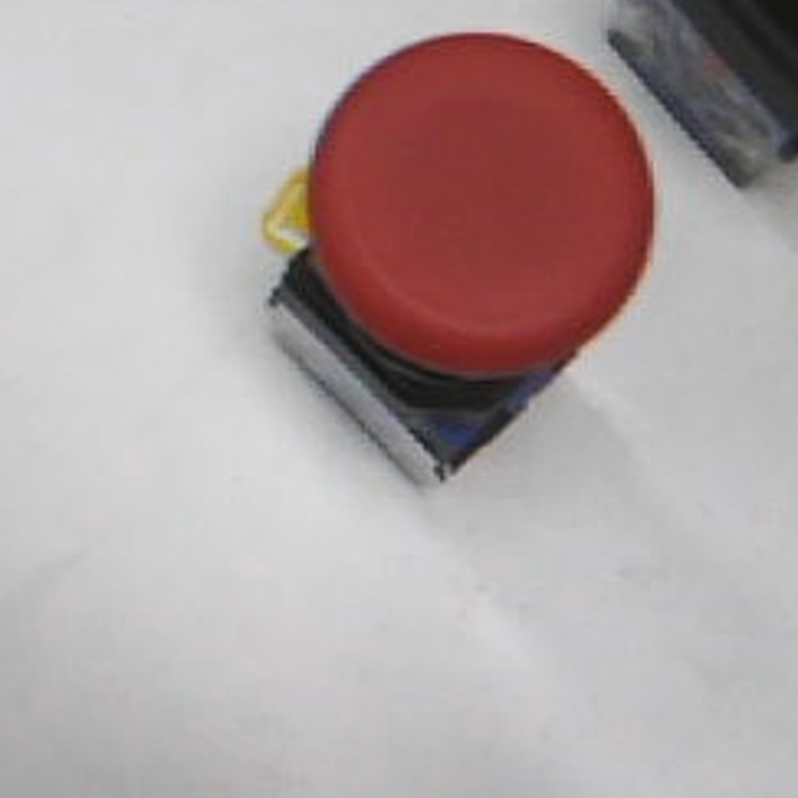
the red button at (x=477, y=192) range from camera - 0.174 m
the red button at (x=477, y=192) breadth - 0.037 m
